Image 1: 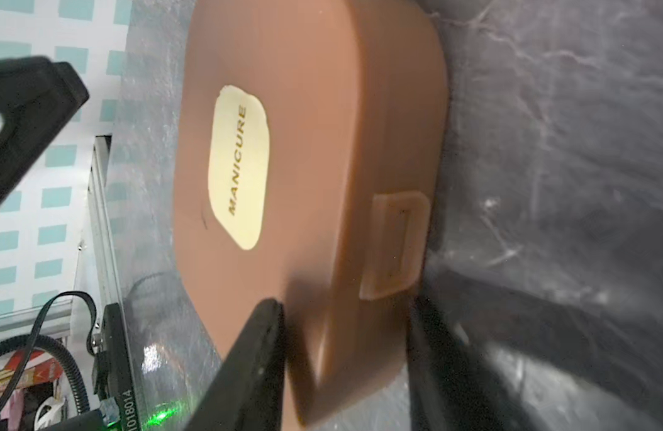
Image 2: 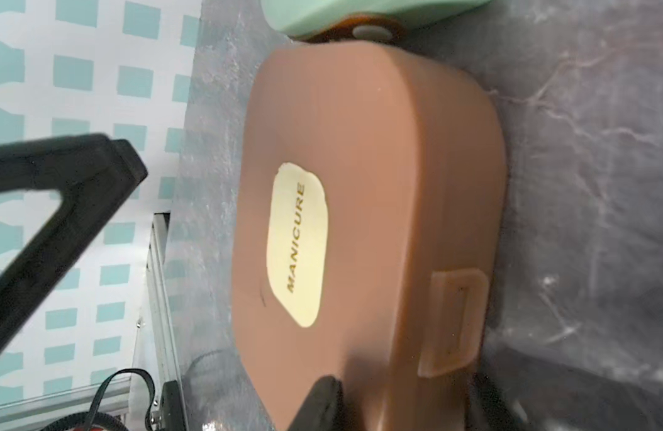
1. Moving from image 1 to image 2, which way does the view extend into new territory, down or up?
up
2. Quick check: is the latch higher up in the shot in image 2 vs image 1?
no
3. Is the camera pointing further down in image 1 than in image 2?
yes
